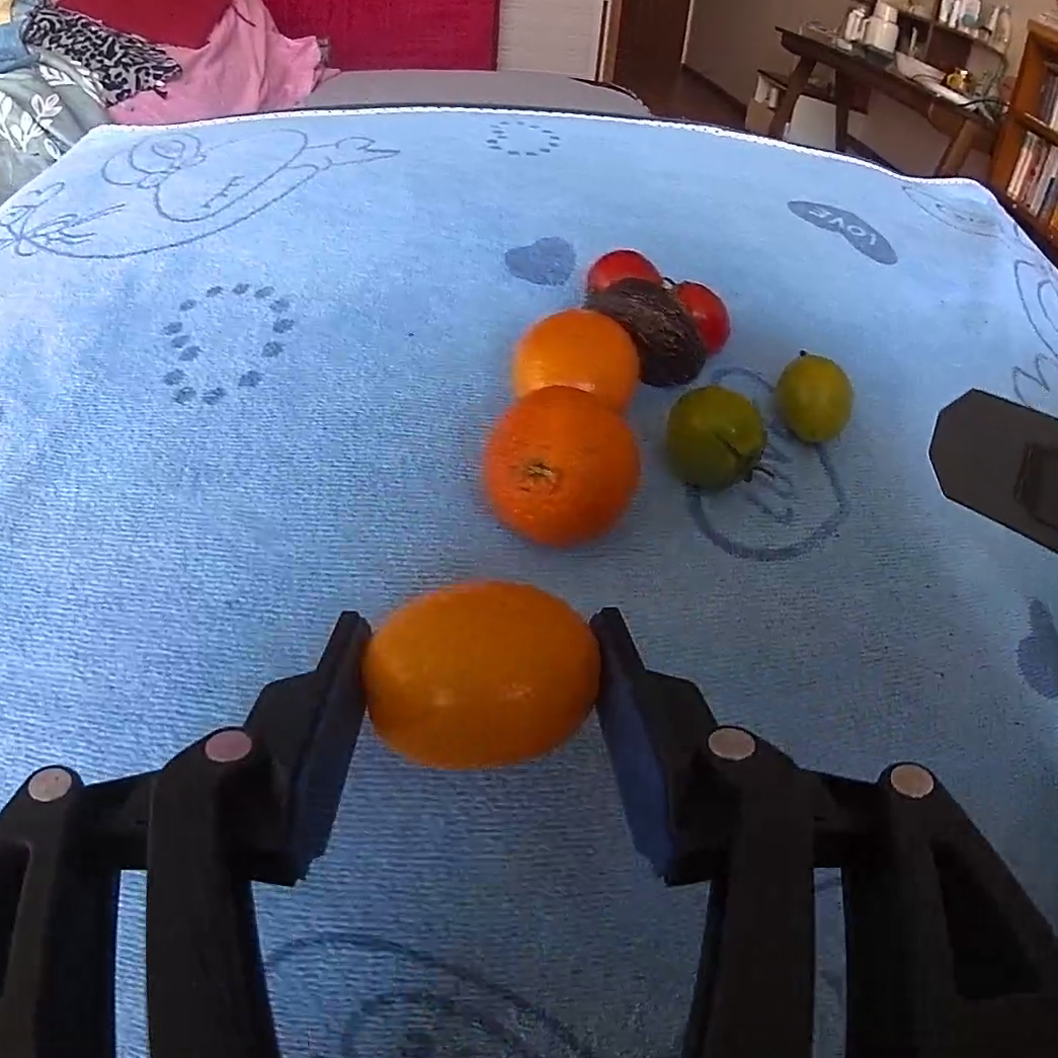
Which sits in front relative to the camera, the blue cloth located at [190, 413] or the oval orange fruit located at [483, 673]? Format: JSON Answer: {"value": "oval orange fruit"}
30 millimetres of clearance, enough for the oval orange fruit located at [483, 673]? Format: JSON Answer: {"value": false}
